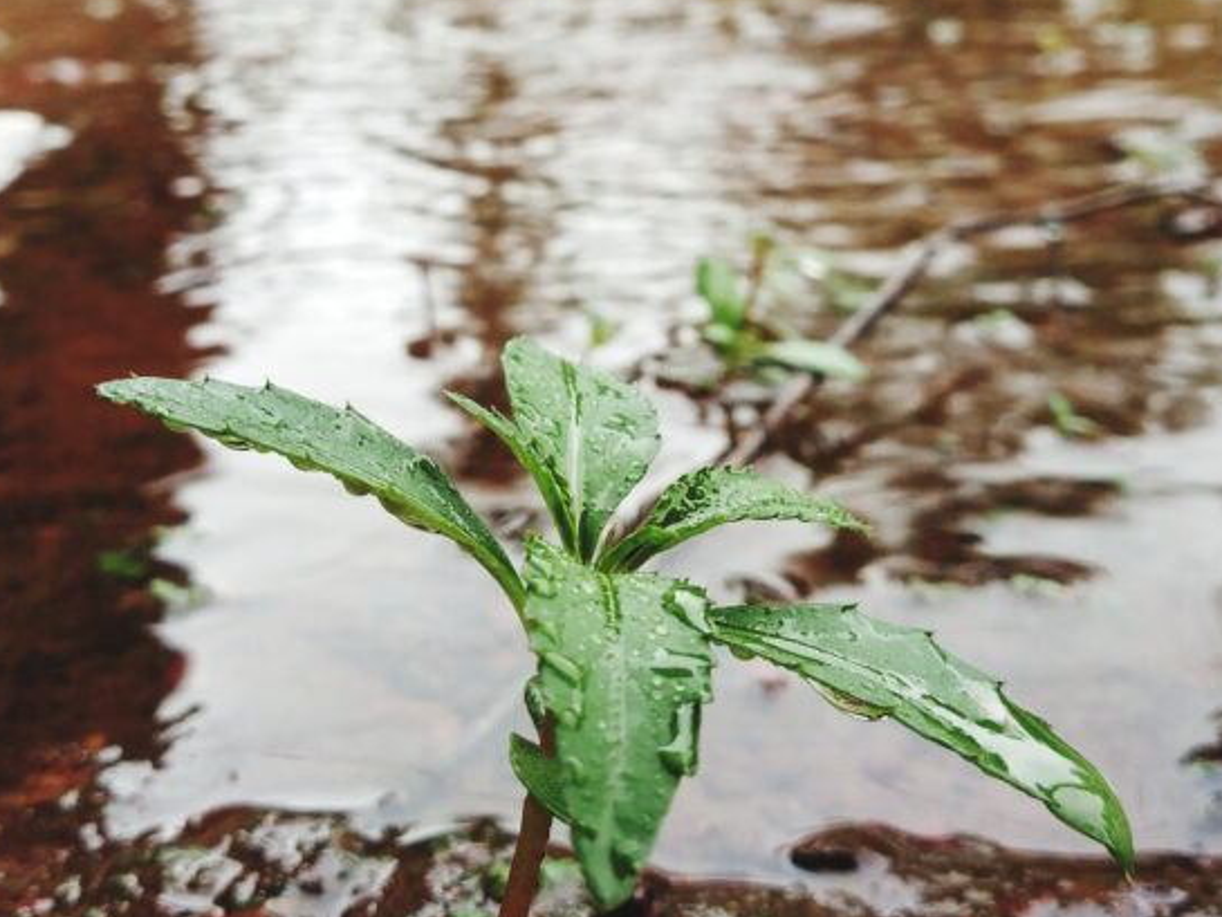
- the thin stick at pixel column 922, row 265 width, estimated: 0.5 cm
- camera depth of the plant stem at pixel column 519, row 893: 20.9 cm
